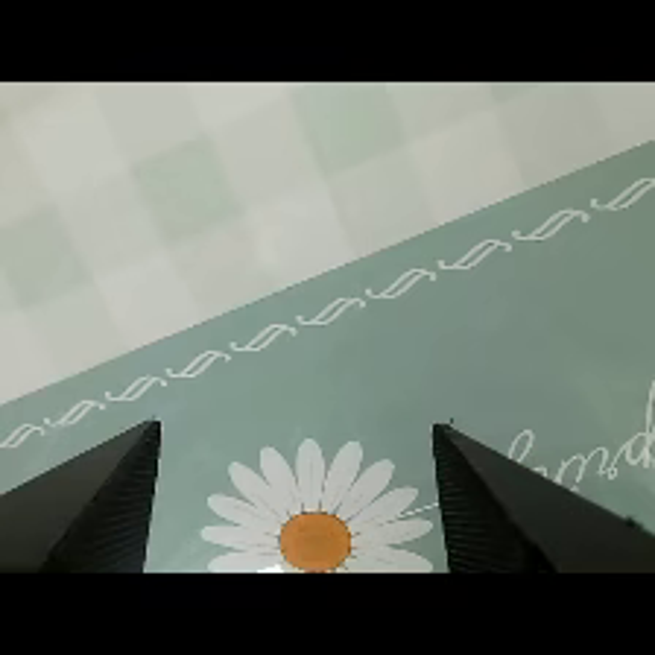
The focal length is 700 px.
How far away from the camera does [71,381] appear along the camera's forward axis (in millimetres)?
349

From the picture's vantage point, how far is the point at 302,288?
328mm

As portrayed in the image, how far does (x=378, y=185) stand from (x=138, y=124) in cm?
10.9

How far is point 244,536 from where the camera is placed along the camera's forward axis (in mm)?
366

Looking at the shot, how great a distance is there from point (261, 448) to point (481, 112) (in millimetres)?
187

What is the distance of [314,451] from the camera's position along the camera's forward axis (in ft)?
1.150

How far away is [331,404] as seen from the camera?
34.3cm

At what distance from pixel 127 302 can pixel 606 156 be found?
0.741ft

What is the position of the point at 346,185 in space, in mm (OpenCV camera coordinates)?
(18, -68, 312)

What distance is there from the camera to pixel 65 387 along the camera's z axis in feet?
1.148

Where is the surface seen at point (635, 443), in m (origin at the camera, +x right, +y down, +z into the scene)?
(0.159, 0.050, 0.338)

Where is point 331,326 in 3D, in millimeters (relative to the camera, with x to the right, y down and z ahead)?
(13, -6, 332)

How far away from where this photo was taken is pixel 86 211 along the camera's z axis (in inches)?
12.74

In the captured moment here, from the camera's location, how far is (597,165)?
0.304 meters

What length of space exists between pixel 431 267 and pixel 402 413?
0.239 ft

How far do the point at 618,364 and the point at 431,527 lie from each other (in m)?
0.121

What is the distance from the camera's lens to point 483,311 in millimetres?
325

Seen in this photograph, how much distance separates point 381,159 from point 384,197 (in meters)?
0.017
